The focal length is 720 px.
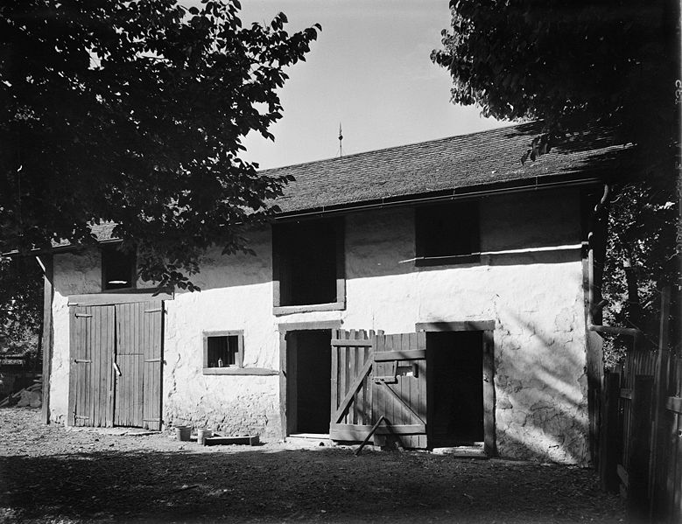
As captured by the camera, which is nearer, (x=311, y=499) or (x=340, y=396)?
(x=311, y=499)

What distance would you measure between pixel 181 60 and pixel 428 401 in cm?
617

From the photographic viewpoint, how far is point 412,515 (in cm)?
681

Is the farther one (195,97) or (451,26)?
(451,26)

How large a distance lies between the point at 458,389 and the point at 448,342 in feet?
3.72

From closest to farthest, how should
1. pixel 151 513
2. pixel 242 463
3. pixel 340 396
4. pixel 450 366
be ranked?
pixel 151 513 < pixel 242 463 < pixel 340 396 < pixel 450 366

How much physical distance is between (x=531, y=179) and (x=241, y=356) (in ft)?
20.0

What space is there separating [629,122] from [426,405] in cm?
524

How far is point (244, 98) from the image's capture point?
8328mm

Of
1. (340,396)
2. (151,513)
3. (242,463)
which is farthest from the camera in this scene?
(340,396)

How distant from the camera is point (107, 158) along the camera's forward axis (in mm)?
7801

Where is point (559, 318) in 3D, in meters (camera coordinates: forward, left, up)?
(10.23, -3.11, -0.81)

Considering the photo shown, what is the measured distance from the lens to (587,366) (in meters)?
9.91

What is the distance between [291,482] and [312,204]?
5060 mm

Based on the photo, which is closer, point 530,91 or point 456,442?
point 530,91

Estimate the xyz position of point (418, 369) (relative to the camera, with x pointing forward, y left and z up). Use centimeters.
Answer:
(1113, -119, -166)

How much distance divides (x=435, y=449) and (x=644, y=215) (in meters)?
5.62

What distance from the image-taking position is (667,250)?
11992mm

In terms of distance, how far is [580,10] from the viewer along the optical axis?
7.04m

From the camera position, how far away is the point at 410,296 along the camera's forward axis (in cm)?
1144

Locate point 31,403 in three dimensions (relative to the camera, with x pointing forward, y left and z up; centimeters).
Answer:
(1902, 817, -374)

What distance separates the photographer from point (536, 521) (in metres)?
6.60

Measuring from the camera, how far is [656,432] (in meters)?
5.14
